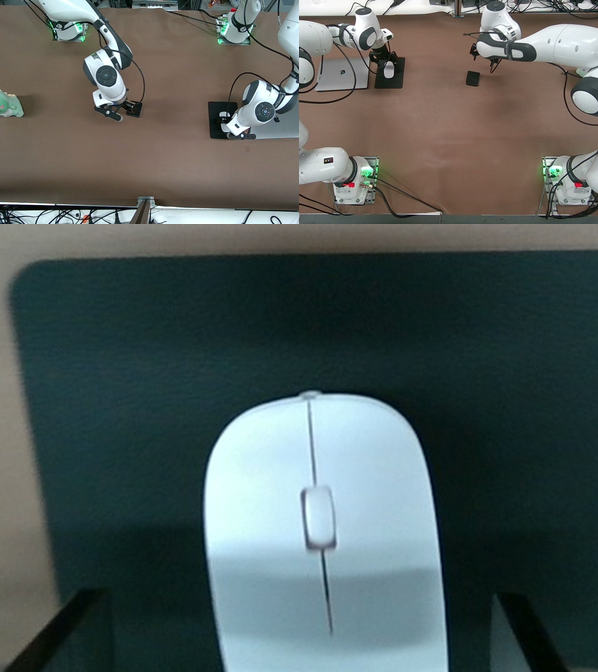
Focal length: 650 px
[request] The white mouse at (325, 581) is the target. How far do I shift sideways and vertically to align?
[reply] 5 mm right, then 5 mm up.
[request] Along the approach axis only, how far from the fingertips to the white mouse at (325, 581)?
[reply] Approx. 5 mm.
